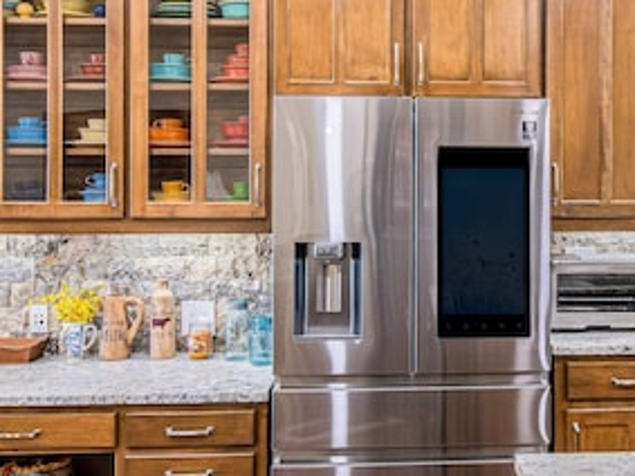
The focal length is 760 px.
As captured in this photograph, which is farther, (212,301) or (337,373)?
(212,301)

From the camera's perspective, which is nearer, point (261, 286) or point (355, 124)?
point (355, 124)

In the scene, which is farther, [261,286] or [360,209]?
[261,286]

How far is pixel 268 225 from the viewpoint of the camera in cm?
305

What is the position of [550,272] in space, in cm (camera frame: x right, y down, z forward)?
(88, 13, 278)

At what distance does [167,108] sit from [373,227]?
1005mm

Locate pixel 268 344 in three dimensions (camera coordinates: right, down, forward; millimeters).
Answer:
(-181, 414, 3069)

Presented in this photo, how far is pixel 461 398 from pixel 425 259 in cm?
51

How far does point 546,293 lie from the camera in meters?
2.69

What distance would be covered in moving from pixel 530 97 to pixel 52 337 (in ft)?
7.26

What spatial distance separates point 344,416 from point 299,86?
1.26m

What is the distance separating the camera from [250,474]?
9.04 feet

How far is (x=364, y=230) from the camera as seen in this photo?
2.67 metres

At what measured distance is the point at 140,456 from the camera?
277 cm

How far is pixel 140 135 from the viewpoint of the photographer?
306 centimetres

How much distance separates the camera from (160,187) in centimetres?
309

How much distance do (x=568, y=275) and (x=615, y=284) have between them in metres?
0.21

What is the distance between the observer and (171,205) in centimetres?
307

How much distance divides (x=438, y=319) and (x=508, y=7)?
129 cm

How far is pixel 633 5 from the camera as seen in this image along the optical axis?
2.94 metres

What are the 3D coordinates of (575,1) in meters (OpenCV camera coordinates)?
(1.06, -0.97, 2.94)
